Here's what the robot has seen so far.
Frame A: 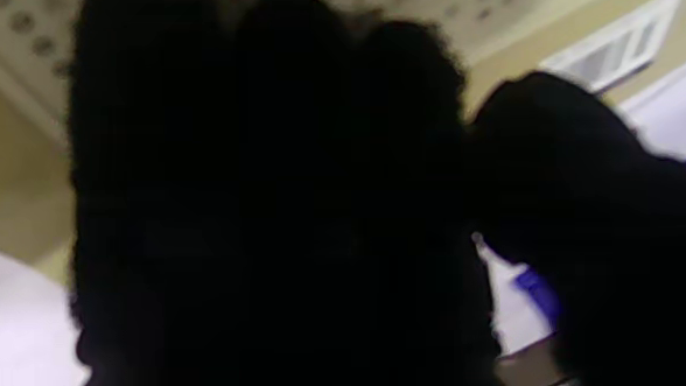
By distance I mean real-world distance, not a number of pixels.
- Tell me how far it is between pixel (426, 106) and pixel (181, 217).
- Close to 1.5 inches.
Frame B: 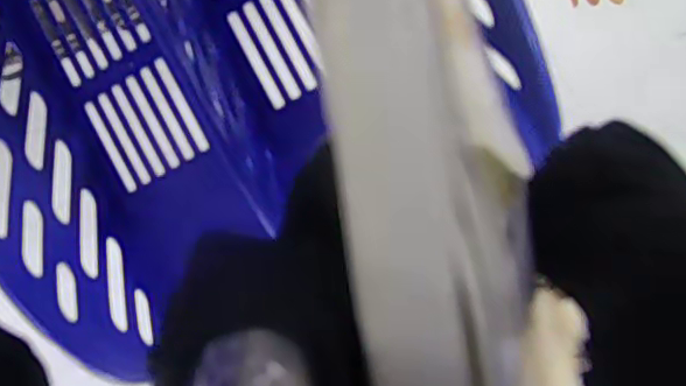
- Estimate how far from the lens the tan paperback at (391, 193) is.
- The tan paperback at (391, 193) sits about 3.0 inches away.
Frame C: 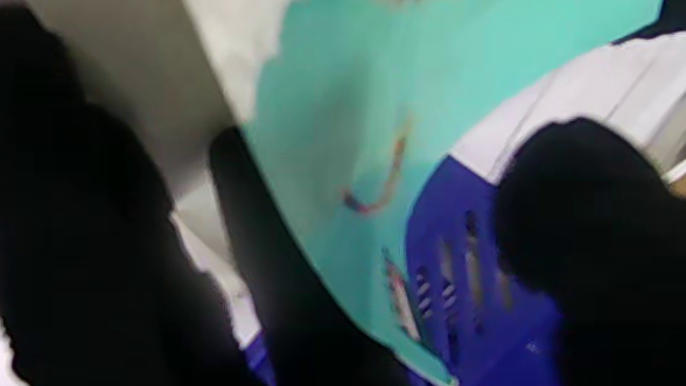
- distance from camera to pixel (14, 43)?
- I'd estimate 3.6 inches.
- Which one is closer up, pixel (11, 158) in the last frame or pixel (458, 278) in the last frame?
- Pretty sure it's pixel (11, 158) in the last frame.
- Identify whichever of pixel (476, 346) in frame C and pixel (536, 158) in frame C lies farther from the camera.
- Looks like pixel (476, 346) in frame C.
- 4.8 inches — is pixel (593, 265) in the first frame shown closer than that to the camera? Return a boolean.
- True
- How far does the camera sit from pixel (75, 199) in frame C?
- It's roughly 3.5 inches from the lens.
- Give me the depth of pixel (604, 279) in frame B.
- Depth: 3.0 inches.
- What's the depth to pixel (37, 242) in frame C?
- The camera is 3.3 inches from pixel (37, 242) in frame C.
